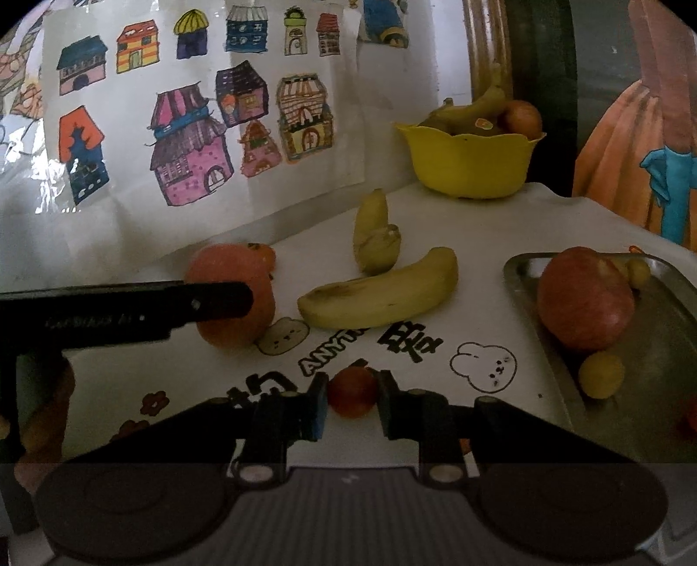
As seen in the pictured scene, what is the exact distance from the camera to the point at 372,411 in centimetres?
16.0

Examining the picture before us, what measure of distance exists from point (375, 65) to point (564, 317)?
41.8 centimetres

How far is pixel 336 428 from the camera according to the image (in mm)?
155

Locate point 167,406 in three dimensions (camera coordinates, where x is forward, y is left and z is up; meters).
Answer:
(0.170, 0.115, -0.065)

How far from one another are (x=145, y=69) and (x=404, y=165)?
396 millimetres

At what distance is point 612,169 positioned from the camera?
0.485m

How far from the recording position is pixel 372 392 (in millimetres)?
132

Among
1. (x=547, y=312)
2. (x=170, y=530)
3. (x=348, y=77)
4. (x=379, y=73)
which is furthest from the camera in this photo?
(x=379, y=73)

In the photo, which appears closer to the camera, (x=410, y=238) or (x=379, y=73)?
(x=410, y=238)

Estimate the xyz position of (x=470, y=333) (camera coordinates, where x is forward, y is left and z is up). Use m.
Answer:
(0.203, -0.078, -0.020)

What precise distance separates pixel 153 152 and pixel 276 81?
5.91 inches

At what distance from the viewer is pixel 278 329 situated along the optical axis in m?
0.225

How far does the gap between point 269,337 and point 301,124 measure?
24.7 centimetres

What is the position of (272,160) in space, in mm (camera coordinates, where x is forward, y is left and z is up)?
(309, 82, 148)

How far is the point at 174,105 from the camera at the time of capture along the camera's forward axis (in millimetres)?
217

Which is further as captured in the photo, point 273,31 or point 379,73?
point 379,73

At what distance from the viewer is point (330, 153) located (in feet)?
1.207

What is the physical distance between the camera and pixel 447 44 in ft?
1.389

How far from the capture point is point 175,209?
0.836 ft

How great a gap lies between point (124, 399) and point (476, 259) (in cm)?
31.1

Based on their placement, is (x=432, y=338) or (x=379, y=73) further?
(x=379, y=73)

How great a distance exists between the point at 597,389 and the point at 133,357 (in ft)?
1.021

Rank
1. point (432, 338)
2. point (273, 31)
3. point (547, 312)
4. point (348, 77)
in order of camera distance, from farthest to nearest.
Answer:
point (348, 77) > point (273, 31) > point (432, 338) > point (547, 312)
